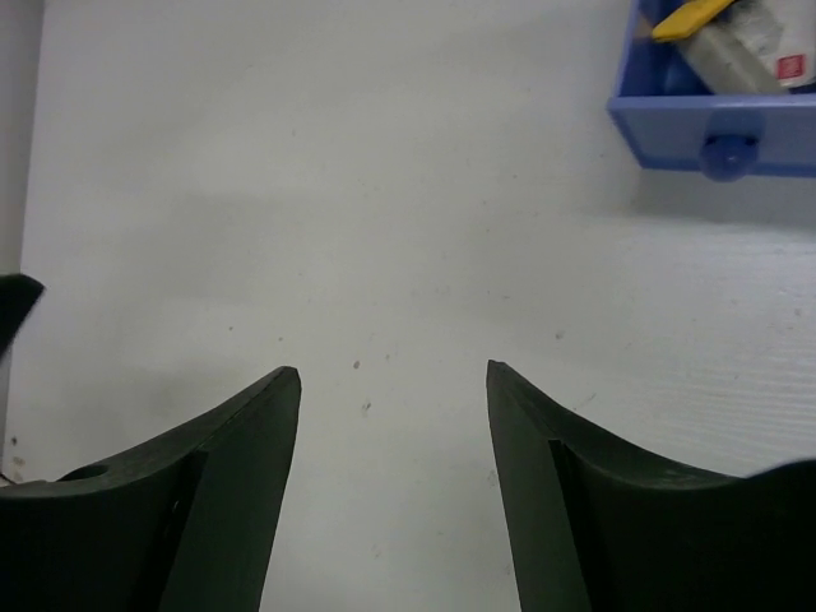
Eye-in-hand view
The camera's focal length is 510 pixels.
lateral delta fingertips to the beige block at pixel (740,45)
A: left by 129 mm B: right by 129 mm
B
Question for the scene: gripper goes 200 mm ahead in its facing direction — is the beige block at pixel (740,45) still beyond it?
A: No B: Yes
A
